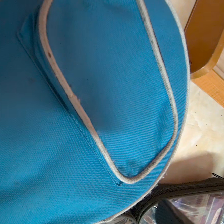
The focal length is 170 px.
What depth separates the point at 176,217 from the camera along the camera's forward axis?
8.8 cm

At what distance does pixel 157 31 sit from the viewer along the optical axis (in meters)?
0.133

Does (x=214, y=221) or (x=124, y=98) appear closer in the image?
(x=124, y=98)

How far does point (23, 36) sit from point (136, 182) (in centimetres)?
12.3

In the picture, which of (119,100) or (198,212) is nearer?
(119,100)

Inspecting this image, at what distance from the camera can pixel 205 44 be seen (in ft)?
0.628

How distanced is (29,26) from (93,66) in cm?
4.2

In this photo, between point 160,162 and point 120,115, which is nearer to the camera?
point 120,115

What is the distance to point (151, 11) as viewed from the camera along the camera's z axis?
12.8cm

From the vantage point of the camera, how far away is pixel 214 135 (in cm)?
29.3

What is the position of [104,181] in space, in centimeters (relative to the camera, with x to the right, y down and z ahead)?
(-0.6, 4.6, 12.1)

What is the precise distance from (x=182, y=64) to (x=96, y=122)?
8.6 centimetres

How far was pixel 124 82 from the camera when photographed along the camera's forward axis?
4.67 inches

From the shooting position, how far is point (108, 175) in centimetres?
12.2

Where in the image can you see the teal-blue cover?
(41, 122)

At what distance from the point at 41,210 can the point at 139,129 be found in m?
0.083

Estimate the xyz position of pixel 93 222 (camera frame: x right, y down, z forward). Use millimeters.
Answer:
(-14, 74, 122)

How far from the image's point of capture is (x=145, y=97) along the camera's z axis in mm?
130
